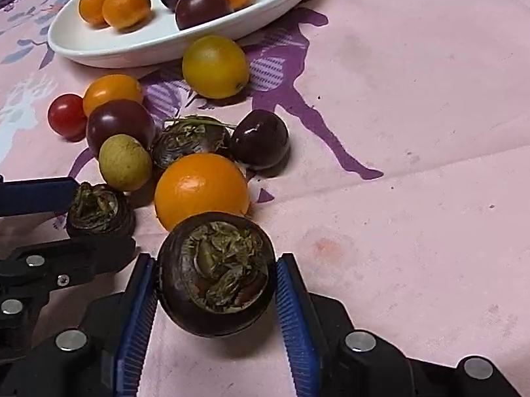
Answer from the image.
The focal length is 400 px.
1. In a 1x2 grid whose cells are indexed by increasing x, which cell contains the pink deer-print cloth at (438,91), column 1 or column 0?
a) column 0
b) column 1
b) column 1
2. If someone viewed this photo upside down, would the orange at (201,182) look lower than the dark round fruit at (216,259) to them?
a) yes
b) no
a) yes
